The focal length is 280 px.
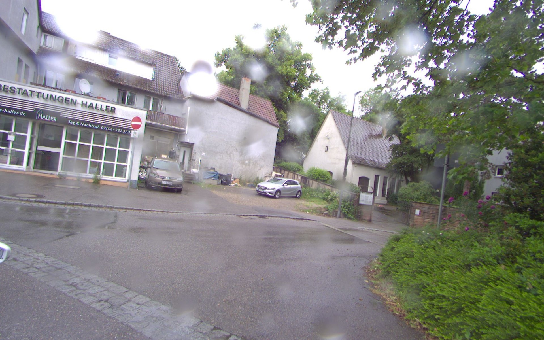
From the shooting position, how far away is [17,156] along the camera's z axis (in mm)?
12330

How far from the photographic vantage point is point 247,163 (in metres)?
27.5

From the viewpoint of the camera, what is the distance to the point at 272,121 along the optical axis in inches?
1134

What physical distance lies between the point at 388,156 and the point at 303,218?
80.2 ft

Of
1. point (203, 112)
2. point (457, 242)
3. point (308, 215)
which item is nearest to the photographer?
point (457, 242)

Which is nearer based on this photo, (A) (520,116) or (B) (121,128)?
(A) (520,116)

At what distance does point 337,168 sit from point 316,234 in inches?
915

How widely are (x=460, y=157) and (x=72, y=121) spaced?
14.7 meters

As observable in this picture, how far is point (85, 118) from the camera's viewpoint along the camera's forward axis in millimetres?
13023

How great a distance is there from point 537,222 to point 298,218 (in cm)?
1071

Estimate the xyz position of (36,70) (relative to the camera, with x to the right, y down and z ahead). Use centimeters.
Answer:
(-1648, -715, 1947)

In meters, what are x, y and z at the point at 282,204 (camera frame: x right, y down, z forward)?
(0.60, 1.65, 18.15)

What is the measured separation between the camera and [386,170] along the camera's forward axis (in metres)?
29.5

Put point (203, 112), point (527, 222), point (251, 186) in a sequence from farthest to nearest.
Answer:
point (251, 186), point (203, 112), point (527, 222)

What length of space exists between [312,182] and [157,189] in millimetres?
13459

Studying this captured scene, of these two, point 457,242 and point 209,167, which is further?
point 209,167

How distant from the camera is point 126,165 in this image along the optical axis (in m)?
13.3

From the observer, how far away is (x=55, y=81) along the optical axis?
2045 cm

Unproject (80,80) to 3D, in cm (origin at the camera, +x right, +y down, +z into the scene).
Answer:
(-1468, -715, 2131)

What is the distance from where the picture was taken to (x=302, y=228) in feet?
36.7

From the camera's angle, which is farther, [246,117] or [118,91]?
[246,117]

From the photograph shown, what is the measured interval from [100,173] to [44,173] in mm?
2386

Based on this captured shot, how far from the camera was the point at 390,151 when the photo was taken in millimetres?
29692
